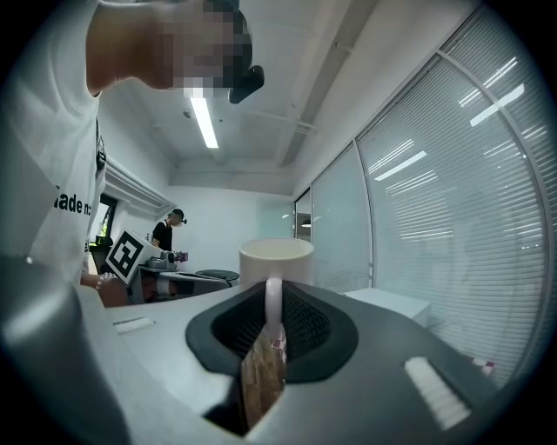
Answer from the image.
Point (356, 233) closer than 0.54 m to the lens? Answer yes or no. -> no
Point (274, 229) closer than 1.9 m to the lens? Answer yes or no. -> no
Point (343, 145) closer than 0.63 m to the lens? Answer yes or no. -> no
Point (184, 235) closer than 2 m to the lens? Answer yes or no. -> no
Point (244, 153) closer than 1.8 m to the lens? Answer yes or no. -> no
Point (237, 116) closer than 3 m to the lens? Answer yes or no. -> yes
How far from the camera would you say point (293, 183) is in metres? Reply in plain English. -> Estimated at 3.29 m.
